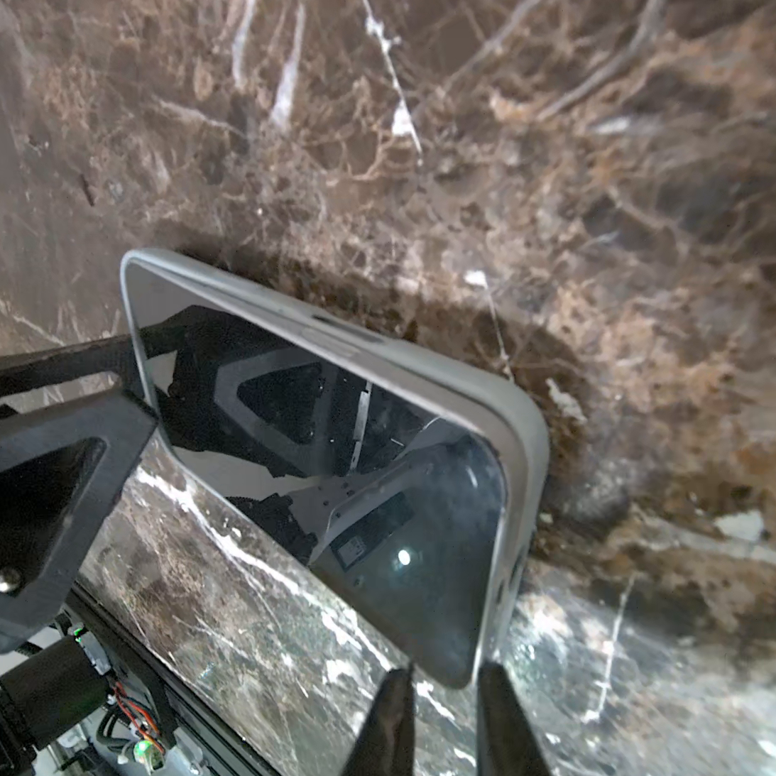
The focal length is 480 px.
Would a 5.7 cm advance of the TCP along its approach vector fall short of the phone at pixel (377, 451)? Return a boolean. False
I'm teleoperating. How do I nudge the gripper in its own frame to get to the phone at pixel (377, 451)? 14 mm left, 34 mm up and 30 mm forward
